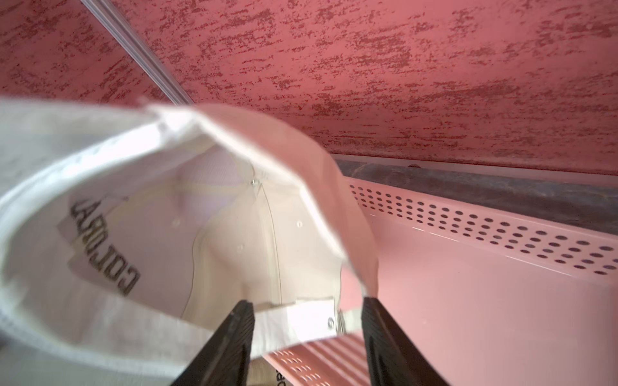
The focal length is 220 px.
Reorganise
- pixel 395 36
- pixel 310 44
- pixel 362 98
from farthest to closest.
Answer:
pixel 362 98, pixel 310 44, pixel 395 36

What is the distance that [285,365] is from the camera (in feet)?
0.815

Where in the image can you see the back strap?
[301,317]

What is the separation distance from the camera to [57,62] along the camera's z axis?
1.395 feet

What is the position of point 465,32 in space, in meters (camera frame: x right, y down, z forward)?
(0.188, -0.171, 0.253)

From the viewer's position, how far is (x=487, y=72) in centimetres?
27.6

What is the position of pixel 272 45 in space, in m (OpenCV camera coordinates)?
(-0.056, -0.230, 0.374)

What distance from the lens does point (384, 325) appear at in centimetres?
7.9

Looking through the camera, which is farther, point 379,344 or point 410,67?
point 410,67

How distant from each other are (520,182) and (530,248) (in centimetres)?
12.3

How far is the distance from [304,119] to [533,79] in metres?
0.361

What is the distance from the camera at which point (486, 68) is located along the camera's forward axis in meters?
0.273

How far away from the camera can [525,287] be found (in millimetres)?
260

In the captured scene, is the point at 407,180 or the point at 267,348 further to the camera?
the point at 407,180

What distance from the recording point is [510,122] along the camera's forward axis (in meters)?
0.312

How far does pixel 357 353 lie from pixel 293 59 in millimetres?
434

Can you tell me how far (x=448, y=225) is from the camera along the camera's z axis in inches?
11.81
